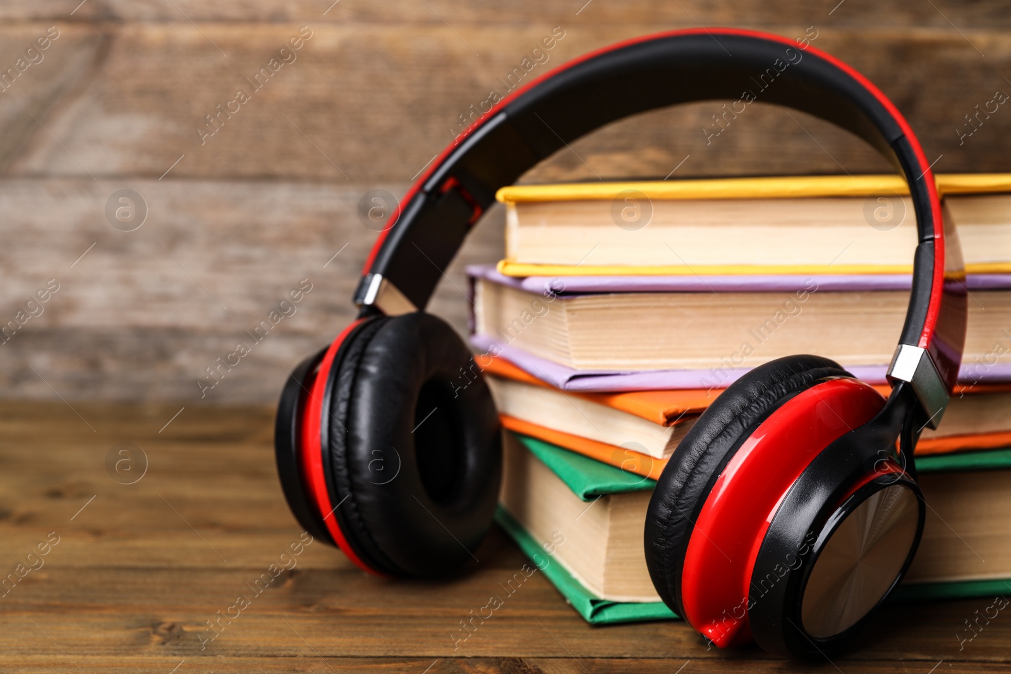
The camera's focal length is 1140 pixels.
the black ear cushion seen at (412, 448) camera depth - 30.7 centimeters
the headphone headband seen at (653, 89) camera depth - 34.0 centimeters
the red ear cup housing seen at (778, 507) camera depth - 25.7 centimeters
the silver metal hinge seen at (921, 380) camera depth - 26.6 centimeters
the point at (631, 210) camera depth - 32.4 centimeters
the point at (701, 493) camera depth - 25.8 centimeters
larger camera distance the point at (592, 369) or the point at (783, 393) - the point at (592, 369)
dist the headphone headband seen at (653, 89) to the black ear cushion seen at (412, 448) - 12.9 centimeters
